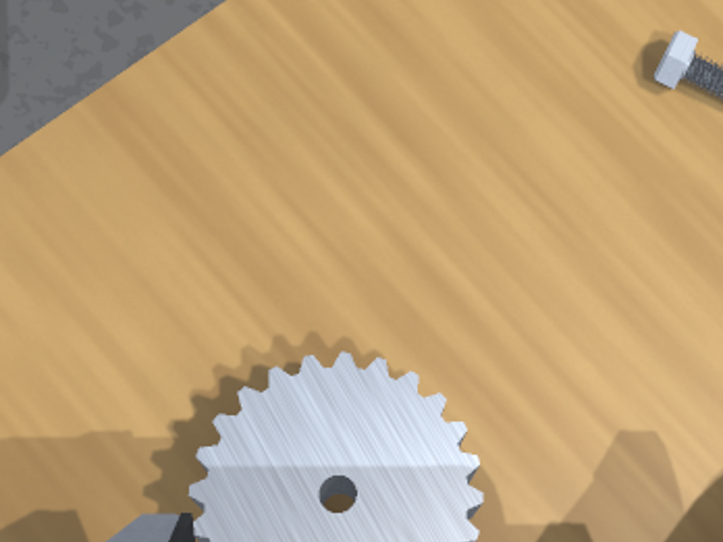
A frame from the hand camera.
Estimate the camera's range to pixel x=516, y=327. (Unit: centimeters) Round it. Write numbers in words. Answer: Twenty-six centimetres.
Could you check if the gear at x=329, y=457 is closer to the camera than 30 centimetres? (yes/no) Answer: Yes.
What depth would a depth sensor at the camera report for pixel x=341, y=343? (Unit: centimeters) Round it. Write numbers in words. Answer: Twenty-six centimetres.
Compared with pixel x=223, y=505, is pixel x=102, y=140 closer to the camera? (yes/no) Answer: No.
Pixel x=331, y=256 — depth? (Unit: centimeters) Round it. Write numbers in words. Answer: Twenty-six centimetres.
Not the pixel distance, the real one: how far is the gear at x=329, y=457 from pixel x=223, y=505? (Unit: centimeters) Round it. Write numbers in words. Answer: Two centimetres.
